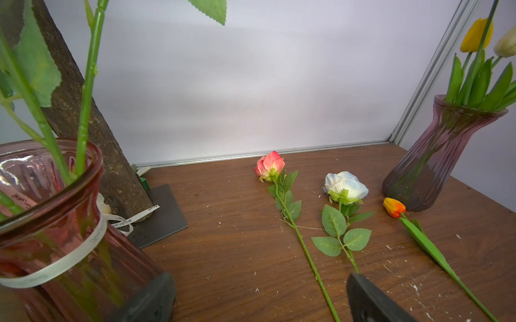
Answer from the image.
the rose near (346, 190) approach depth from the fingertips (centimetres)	27.0
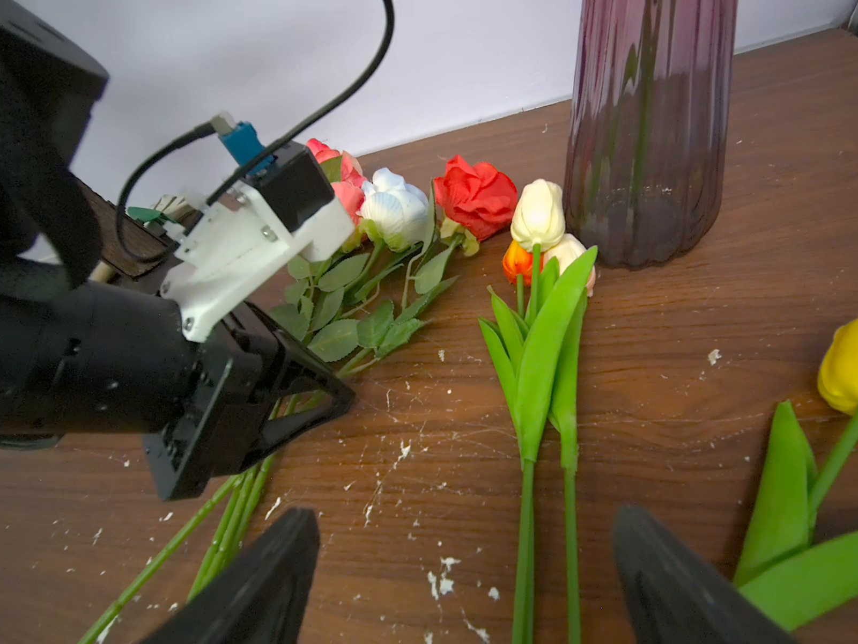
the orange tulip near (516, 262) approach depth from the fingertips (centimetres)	19.6
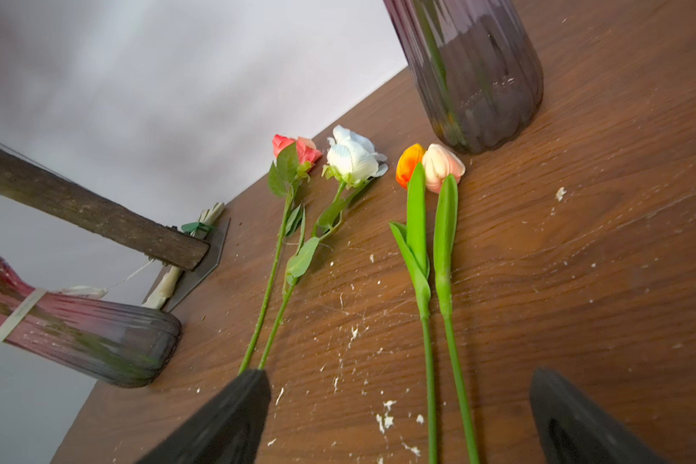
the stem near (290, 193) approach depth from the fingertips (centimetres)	35.3
